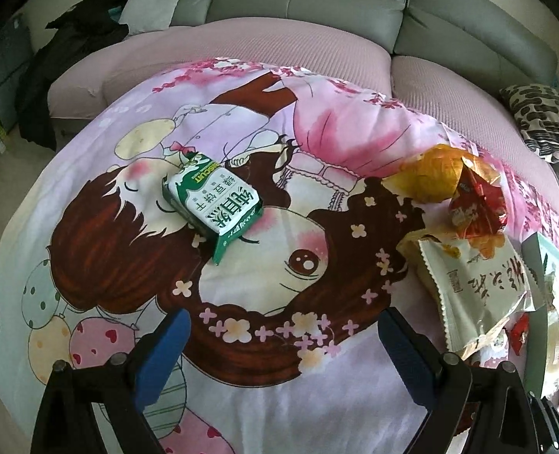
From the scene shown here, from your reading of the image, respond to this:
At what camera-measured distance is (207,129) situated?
0.666 ft

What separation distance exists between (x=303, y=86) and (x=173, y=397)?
12.98 inches

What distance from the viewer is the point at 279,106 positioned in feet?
0.751

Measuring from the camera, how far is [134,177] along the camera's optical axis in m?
0.175

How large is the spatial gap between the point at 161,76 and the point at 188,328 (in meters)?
0.374

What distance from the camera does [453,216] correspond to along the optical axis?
0.511 ft

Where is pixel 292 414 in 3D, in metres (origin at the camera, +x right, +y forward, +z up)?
(0.007, 0.102, -0.104)

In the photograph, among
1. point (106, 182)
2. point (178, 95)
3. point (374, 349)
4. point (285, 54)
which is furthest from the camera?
point (285, 54)

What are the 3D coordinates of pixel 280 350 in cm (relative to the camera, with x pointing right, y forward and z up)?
(0.0, 12.2, -7.0)

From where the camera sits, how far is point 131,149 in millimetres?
189

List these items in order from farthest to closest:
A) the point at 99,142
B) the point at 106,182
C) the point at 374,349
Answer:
1. the point at 99,142
2. the point at 106,182
3. the point at 374,349

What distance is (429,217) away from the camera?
6.94 inches

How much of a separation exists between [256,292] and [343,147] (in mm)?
153

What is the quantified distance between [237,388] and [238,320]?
0.134ft

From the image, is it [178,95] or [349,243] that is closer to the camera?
[349,243]

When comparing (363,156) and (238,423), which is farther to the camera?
(363,156)

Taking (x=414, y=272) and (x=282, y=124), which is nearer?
(x=414, y=272)

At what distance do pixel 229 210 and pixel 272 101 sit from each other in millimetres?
158

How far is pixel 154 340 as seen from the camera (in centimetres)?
7.5

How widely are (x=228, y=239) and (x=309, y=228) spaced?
56 mm

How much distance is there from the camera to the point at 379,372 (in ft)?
0.380

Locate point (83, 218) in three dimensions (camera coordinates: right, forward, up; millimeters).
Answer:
(-168, 152, 11)

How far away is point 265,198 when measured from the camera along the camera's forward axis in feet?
0.575
